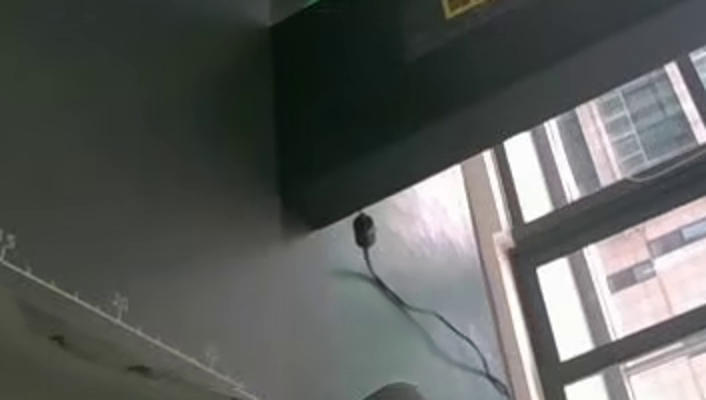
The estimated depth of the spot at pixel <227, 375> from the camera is 0.381 m.
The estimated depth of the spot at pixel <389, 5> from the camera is 0.520 m.
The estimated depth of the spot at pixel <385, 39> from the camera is 0.507 m.
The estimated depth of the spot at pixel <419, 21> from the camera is 0.499 m.
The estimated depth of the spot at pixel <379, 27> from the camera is 0.515 m.
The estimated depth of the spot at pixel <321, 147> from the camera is 0.491 m.
